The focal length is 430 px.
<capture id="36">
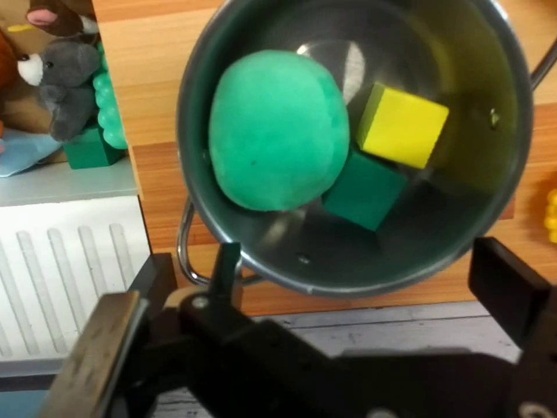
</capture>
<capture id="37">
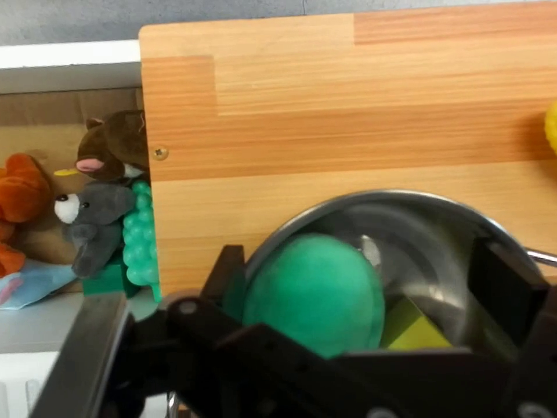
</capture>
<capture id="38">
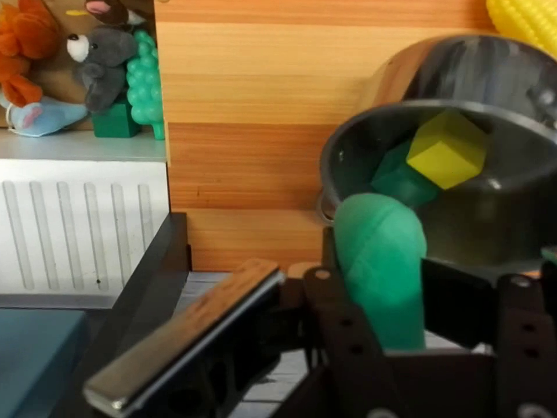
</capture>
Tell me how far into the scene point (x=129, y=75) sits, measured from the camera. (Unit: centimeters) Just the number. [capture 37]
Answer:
26.3
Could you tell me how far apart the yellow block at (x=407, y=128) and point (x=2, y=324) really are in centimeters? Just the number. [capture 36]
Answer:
27.5
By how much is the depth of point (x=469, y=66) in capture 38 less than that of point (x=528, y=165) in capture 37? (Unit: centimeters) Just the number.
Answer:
3.3
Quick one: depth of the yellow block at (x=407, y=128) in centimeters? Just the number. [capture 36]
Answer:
19.2
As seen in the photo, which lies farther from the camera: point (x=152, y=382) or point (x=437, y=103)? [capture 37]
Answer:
point (x=437, y=103)
